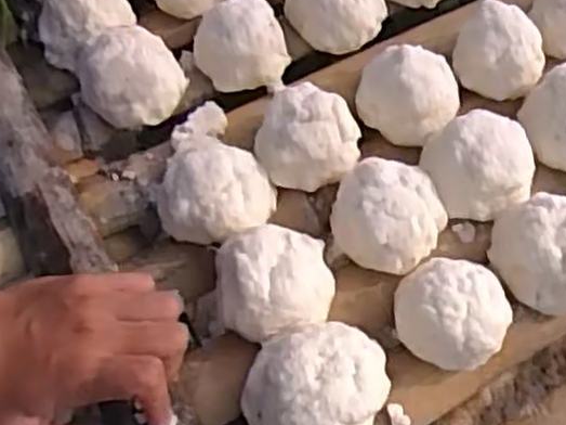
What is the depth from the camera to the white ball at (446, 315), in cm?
52.4
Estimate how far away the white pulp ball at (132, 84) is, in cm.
59.3
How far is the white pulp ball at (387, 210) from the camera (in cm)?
55.4
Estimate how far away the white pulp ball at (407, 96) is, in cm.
61.1
